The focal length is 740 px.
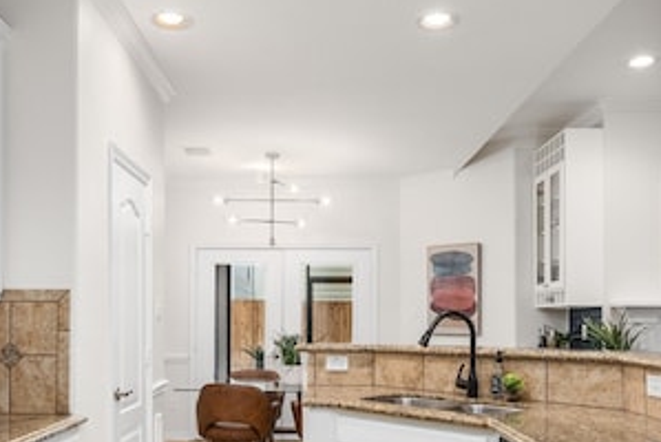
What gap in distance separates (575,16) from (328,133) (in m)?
2.49

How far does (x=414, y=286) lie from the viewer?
702cm

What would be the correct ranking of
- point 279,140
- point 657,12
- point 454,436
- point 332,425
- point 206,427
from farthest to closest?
point 279,140 > point 206,427 > point 657,12 > point 332,425 > point 454,436

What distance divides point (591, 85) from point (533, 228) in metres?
1.54

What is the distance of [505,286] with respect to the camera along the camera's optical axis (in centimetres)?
624

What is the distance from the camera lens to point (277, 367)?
7090 millimetres

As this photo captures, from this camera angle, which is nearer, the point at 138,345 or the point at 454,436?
the point at 454,436

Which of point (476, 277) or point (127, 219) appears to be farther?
point (476, 277)

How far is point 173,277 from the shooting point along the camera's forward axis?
23.9 feet

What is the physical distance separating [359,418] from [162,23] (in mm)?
2019

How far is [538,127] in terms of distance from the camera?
611cm

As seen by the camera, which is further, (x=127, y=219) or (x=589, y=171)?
(x=589, y=171)

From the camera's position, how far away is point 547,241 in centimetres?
571

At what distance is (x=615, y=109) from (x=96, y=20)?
3.57 meters

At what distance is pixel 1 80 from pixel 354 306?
15.7 ft

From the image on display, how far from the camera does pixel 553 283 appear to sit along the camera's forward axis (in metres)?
5.50

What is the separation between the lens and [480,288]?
6.46m

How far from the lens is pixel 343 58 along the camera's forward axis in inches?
162

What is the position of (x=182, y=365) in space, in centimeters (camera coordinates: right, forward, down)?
(-146, 714, 143)

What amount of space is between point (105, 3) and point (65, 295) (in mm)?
1262

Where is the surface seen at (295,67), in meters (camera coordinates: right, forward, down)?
(-0.20, 4.25, -0.83)

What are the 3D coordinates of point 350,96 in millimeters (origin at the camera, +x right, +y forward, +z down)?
(120, 4791, -760)

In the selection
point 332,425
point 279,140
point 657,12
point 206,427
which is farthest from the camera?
point 279,140
